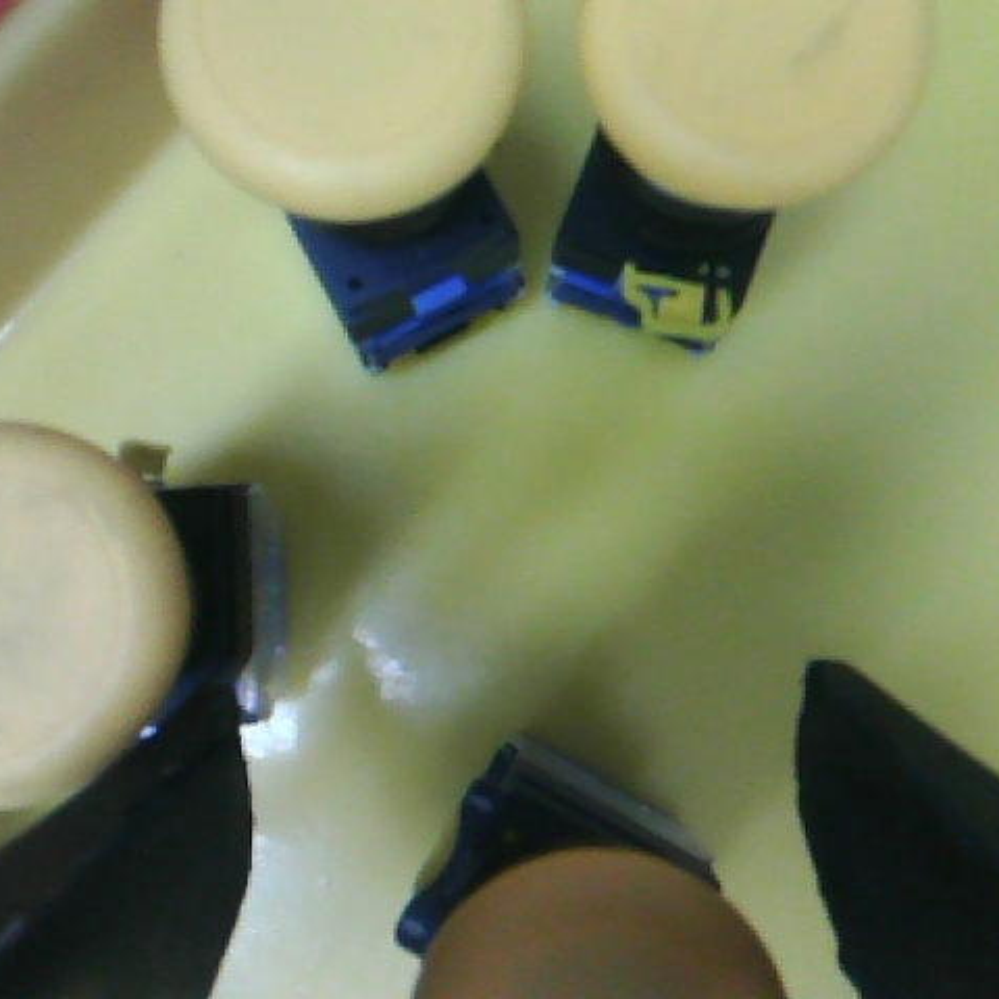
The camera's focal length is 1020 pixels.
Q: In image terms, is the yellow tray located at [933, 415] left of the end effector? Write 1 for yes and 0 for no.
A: 0
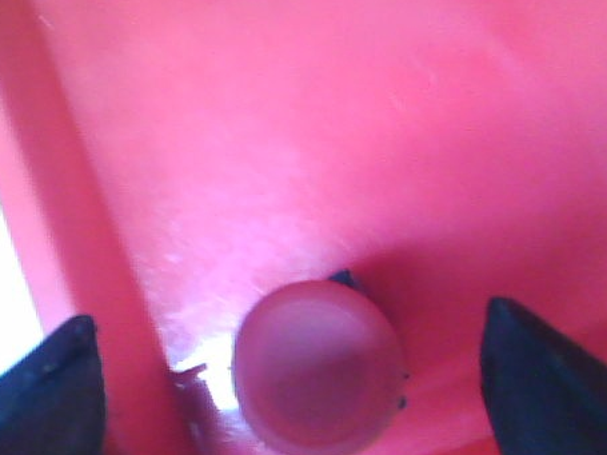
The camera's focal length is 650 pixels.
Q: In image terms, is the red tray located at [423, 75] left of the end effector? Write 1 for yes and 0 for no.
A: 0
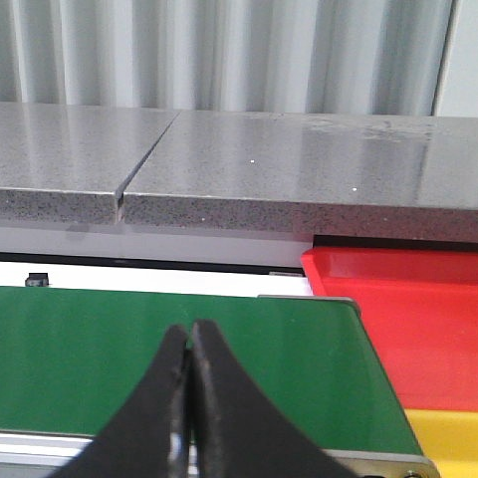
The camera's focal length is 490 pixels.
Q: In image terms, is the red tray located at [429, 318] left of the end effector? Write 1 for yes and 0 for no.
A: 0
